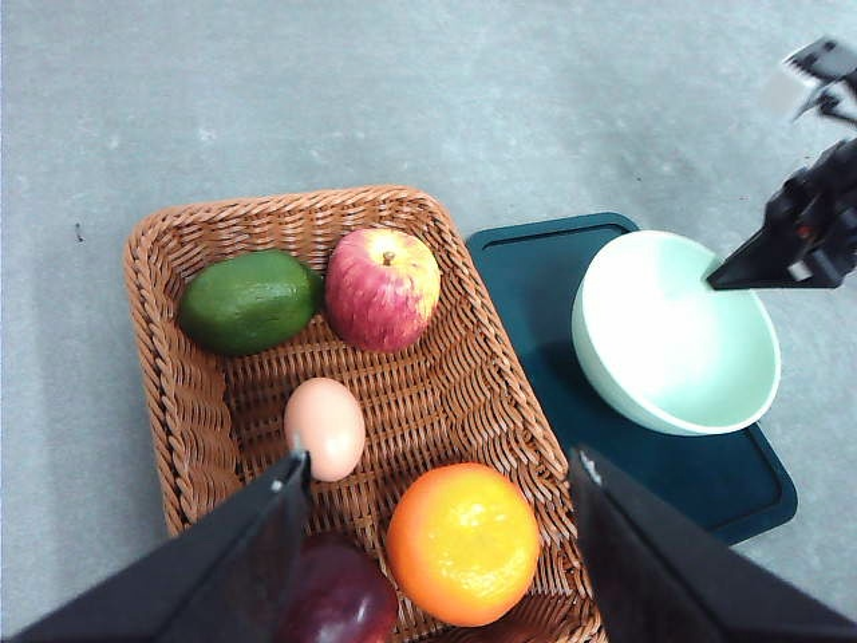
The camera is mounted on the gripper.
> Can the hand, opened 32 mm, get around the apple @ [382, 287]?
No.
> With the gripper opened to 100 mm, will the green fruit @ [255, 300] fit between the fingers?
Yes.
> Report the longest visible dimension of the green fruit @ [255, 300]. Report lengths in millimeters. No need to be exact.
83 mm.
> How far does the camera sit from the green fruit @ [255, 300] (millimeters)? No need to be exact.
345 mm.
